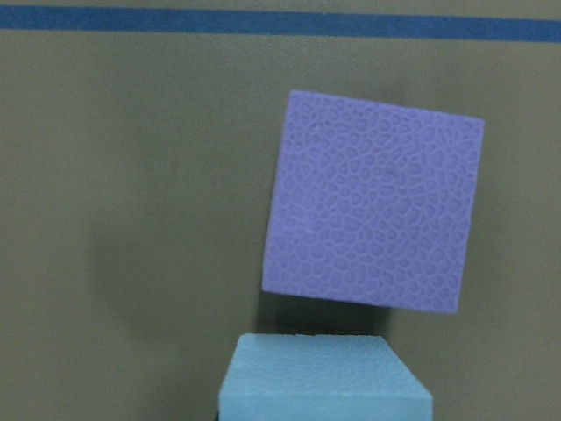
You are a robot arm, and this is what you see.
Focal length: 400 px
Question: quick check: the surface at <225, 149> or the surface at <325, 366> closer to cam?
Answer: The surface at <325, 366>.

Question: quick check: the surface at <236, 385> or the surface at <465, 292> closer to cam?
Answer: The surface at <236, 385>.

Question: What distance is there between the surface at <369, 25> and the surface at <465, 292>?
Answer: 12.8 cm.

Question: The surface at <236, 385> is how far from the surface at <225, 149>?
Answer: 10.1 cm.

